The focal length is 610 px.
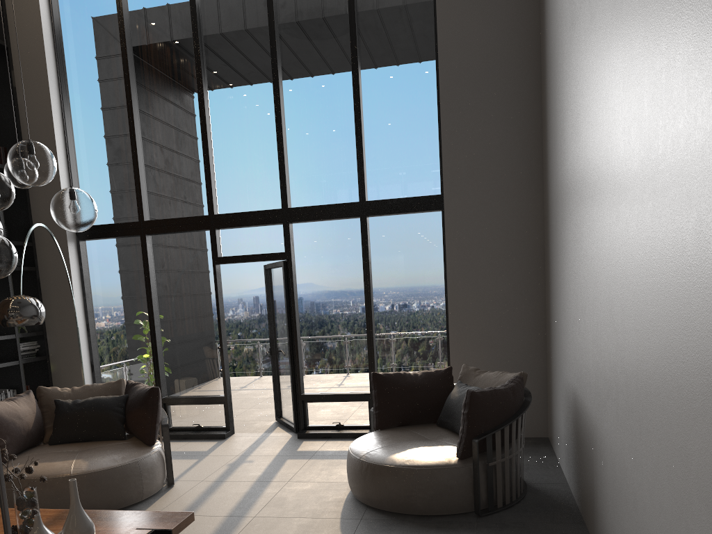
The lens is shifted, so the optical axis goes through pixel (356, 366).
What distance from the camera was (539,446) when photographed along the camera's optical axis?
587 centimetres

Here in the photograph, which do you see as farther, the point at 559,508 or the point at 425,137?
the point at 425,137

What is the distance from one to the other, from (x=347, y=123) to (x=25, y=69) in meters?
3.68

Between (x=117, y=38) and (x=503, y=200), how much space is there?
466 cm

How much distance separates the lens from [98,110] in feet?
22.8

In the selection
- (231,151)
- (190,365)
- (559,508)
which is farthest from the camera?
(190,365)

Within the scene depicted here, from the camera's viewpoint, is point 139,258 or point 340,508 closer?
point 340,508

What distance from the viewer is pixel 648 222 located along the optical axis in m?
2.29

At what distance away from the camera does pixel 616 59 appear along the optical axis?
8.90 ft

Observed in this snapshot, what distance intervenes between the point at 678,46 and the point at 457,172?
4229mm

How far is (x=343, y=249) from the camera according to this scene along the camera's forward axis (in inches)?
261

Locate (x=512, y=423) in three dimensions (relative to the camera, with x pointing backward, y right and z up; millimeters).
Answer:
(-4408, 1131, -418)

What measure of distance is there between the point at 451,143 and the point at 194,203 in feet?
9.61

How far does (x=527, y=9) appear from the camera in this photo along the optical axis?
18.7 ft

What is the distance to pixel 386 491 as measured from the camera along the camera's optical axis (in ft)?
14.2

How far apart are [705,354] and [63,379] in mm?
7076

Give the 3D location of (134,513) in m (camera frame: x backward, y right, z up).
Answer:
(-3.67, -1.34, -0.89)

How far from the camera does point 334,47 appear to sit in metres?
6.34

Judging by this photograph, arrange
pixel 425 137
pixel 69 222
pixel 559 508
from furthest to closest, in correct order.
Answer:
pixel 425 137 → pixel 559 508 → pixel 69 222

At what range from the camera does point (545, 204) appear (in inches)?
227

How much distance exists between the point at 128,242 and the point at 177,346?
52.8 inches

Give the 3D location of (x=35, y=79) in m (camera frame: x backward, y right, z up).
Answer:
(-6.77, -3.56, 3.19)
